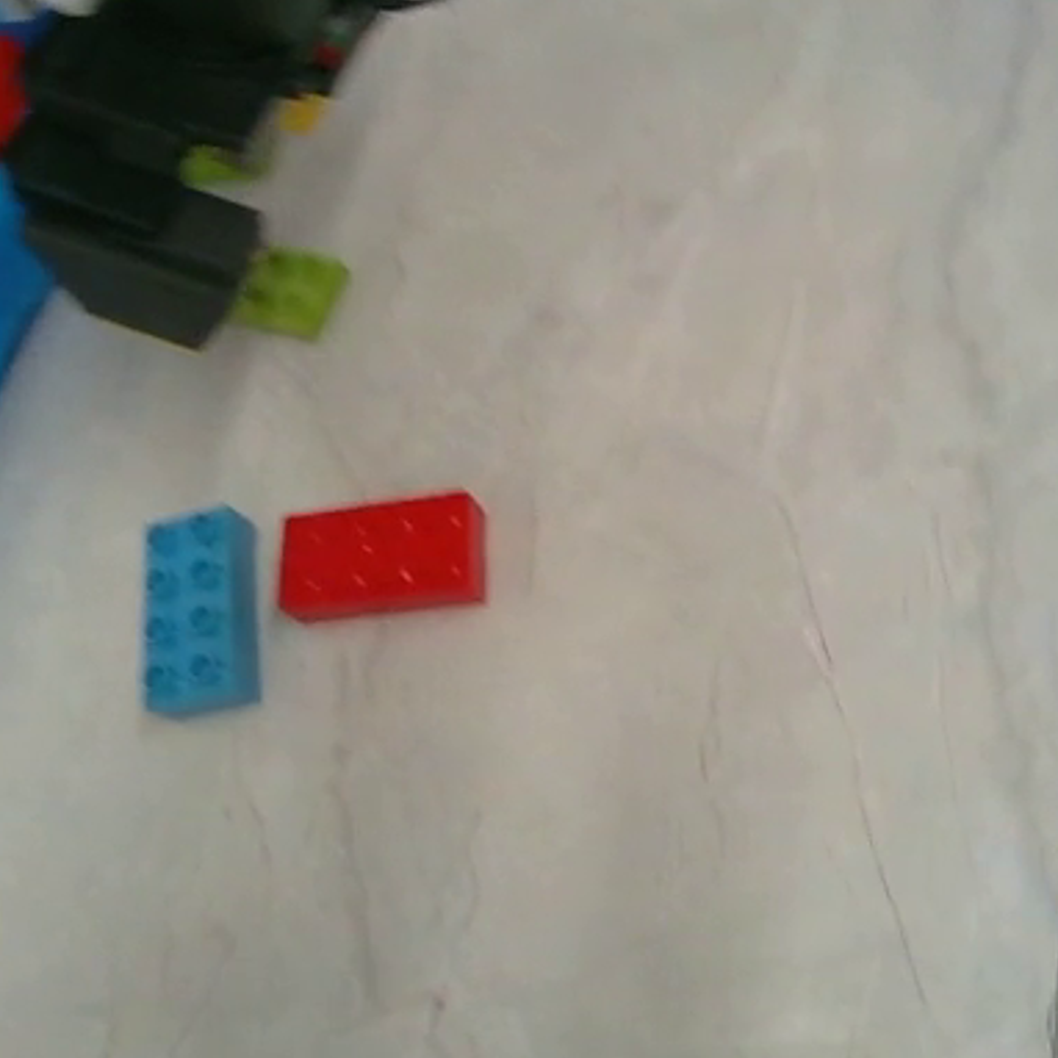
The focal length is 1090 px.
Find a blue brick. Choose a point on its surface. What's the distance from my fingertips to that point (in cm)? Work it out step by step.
Where the fingertips would meet: at (528, 883), depth ≈ 9.3 cm
Blue brick: at (198, 655), depth ≈ 33.6 cm
Forward = object depth − fingertip depth = 33.6 − 9.3 = 24.3 cm
Right of the fingertips ≈ -10.0 cm
Down from the fingertips ≈ 2.1 cm
Distance = √(forward² + right² + down²) = √(24.3² + (-10.0)² + 2.1²) = 26.4 cm
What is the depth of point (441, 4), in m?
0.45
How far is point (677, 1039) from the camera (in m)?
0.28
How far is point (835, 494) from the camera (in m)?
0.32
